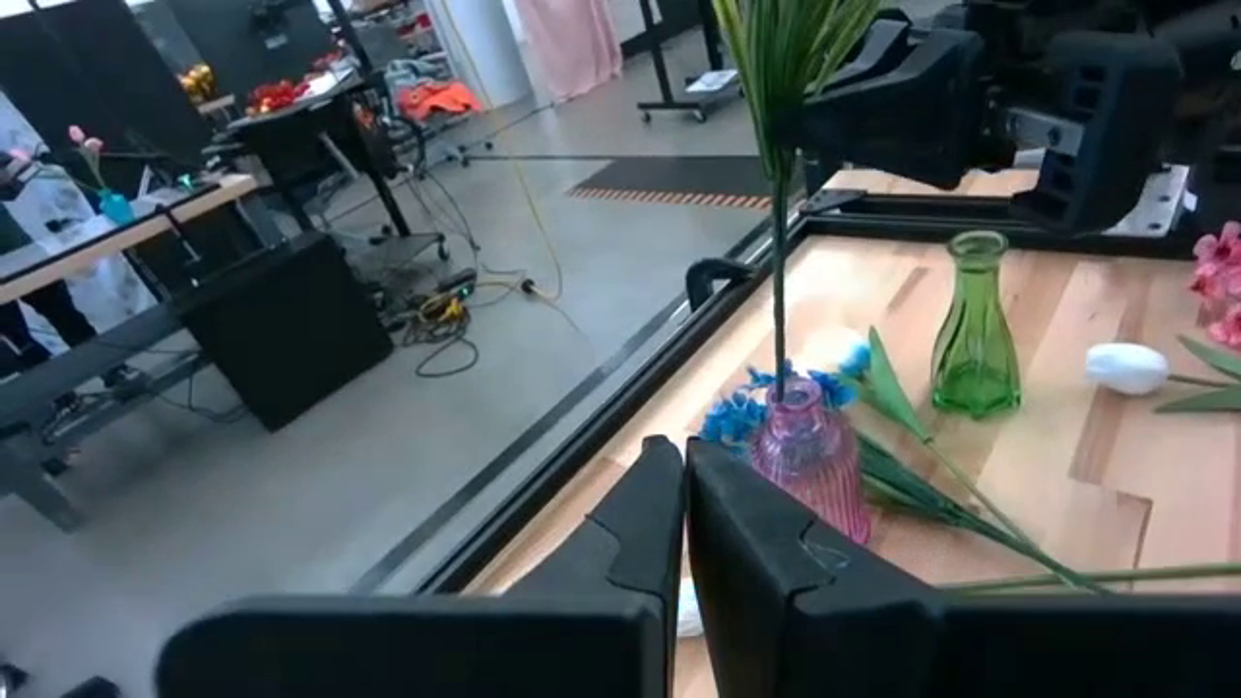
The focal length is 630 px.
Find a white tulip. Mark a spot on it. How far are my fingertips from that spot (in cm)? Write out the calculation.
Where the fingertips would meet: at (684, 464), depth ≈ 11.0 cm
White tulip: at (1127, 367), depth ≈ 41.7 cm
Forward = object depth − fingertip depth = 41.7 − 11.0 = 30.7 cm
Right of the fingertips ≈ 32.7 cm
Down from the fingertips ≈ -1.1 cm
Total distance = √(forward² + right² + down²) = √(30.7² + 32.7² + (-1.1)²) = 44.9 cm
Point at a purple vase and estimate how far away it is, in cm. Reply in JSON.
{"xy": [807, 443], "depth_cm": 34.1}
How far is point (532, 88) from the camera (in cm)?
544.1
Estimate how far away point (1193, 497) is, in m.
0.359
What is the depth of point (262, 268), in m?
2.385
